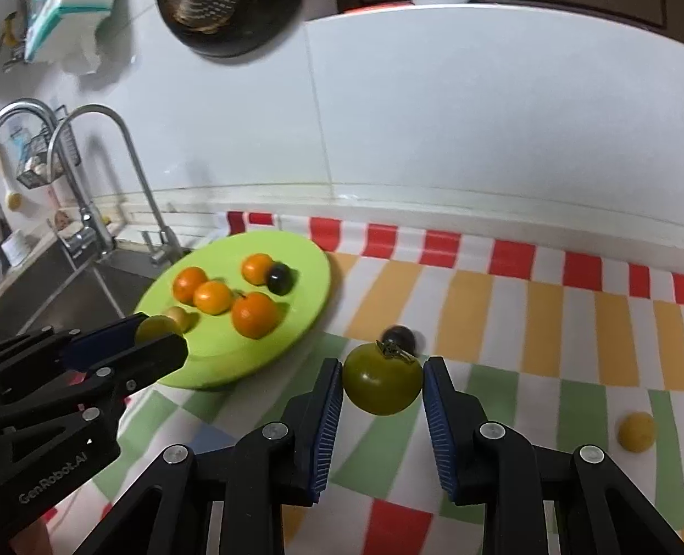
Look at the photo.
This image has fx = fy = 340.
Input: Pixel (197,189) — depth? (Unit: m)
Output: 0.479 m
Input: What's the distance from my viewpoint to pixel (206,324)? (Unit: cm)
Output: 31.2 cm
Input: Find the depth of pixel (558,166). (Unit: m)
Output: 0.255 m
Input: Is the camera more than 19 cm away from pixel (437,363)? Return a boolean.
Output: False
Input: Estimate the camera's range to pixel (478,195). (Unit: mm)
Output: 311 mm
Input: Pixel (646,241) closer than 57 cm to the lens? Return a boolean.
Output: True
